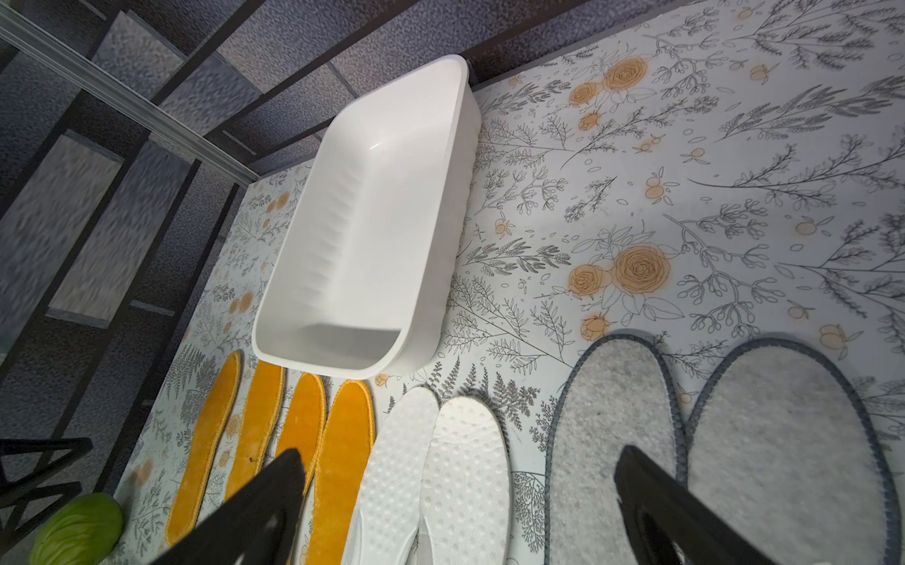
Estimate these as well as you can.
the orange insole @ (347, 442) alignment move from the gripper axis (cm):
left: 11.5 and down: 19.4
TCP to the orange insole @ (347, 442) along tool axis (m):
0.161
